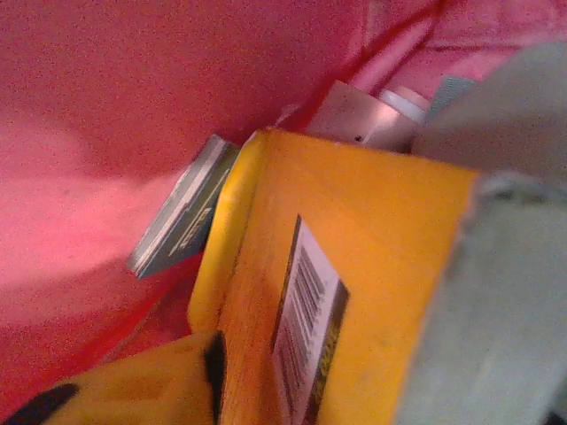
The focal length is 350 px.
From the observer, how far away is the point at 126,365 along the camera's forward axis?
0.072 m

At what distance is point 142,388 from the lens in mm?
72

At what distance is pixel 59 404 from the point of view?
5.9cm

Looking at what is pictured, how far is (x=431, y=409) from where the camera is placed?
5.1 centimetres

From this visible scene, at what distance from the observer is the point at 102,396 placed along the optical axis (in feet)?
0.201

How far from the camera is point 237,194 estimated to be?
0.528 feet

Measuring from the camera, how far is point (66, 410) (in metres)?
0.057
